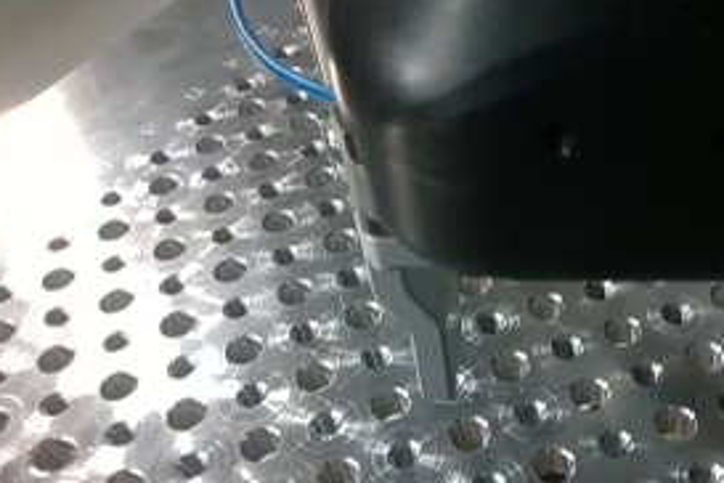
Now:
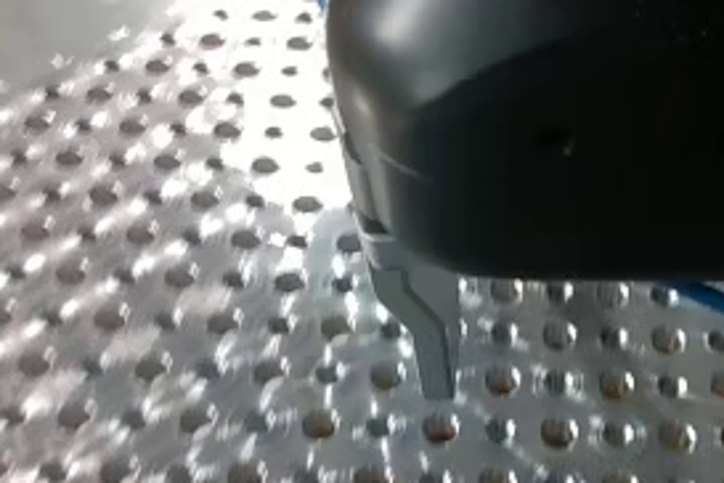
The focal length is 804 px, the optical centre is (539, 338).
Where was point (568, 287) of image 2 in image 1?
[655, 367]
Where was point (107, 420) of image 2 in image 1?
out of view
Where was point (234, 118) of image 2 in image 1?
[178, 312]
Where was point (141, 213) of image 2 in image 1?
[110, 462]
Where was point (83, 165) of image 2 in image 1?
[9, 431]
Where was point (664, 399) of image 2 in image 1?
out of view
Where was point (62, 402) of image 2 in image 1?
out of view
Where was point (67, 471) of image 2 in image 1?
out of view
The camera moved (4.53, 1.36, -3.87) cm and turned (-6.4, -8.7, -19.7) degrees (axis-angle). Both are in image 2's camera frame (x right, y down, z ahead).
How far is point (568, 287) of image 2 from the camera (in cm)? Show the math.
In image 1: (655, 367)
Lens distortion: small
With the camera's turn undone = (655, 367) rotated by (6.4, 8.7, 19.7) degrees = (779, 338)
Disparity in x = 779 - 568 = 211 px
Pixels from centre = 779 - 539 = 240 px
Depth = (focal length * move right - pixels from centre * move ahead) / disparity = (804 * 4.53 - 240 * (-3.87)) / 211 = (3642.12 - (-928.8)) / 211 = 4570.92 / 211 = 21.7 cm
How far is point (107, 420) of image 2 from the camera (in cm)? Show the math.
In image 1: out of view, so can't triangulate
Depth ≈ 19.0 cm
